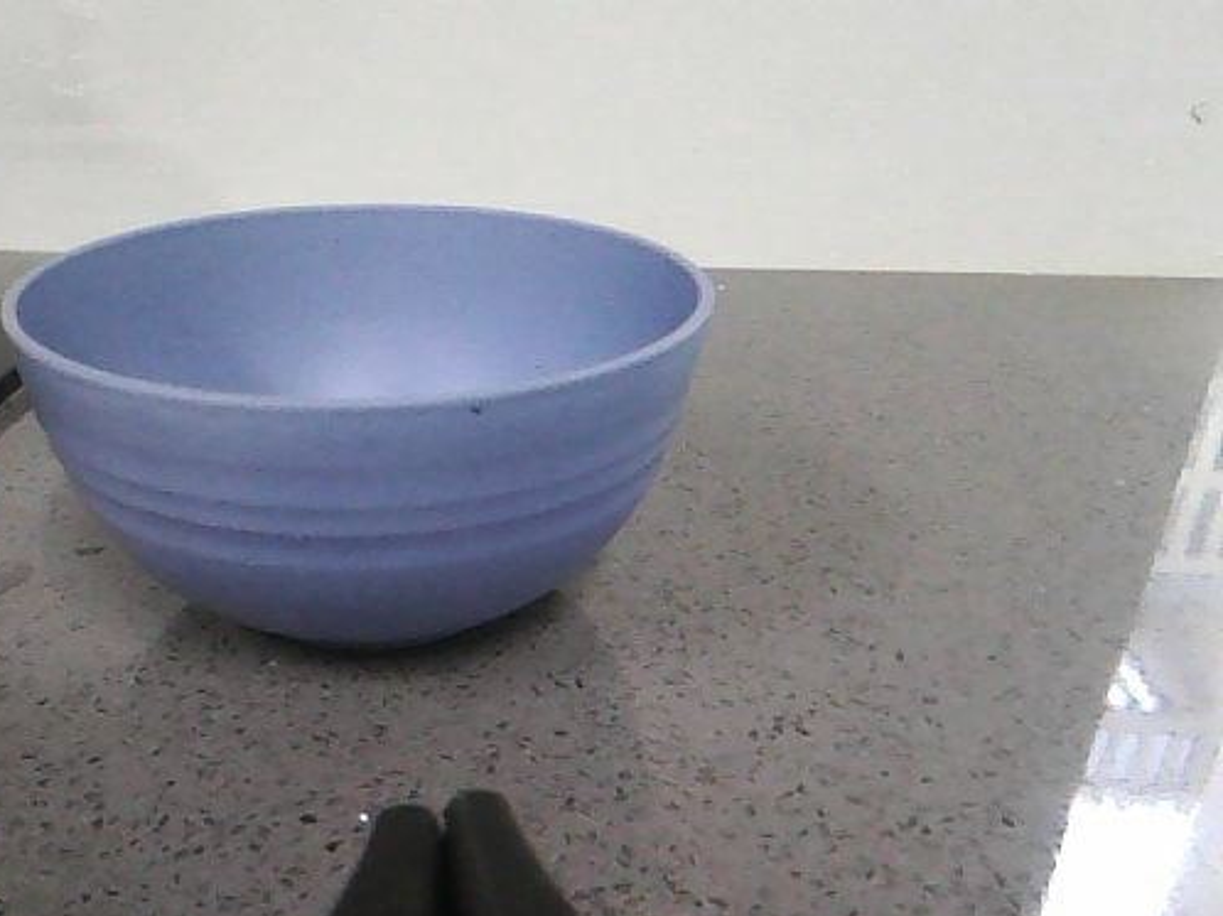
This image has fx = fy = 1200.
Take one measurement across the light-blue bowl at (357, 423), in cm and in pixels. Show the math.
Real size ≈ 12.0 cm
Edge pixels: (45, 426), (674, 426)
Size in pixels = 674 - 45 = 629 px
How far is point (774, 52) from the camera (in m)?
0.521
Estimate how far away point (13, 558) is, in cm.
30.3
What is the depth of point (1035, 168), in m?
0.539
